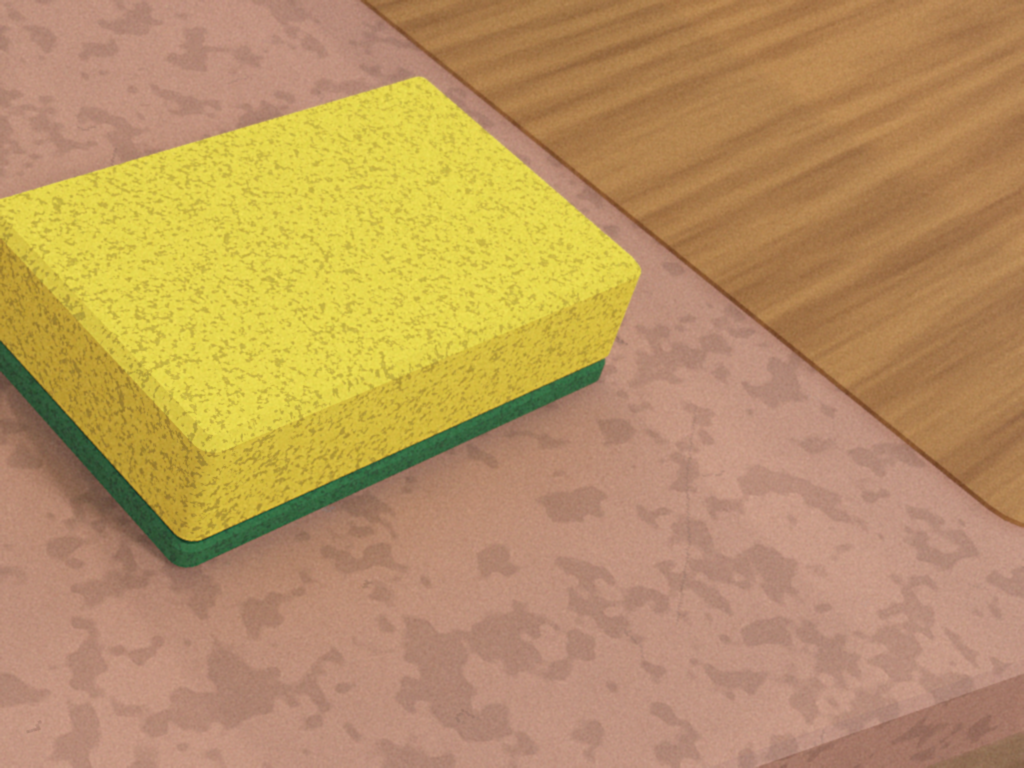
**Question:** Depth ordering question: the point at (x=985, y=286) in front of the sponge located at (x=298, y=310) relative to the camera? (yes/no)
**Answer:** No.

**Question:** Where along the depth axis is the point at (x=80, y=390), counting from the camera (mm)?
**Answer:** Approximately 349 mm.

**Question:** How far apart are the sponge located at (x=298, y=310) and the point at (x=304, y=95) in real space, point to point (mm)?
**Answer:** Approximately 118 mm.

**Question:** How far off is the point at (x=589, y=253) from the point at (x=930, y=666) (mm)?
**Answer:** Approximately 103 mm.

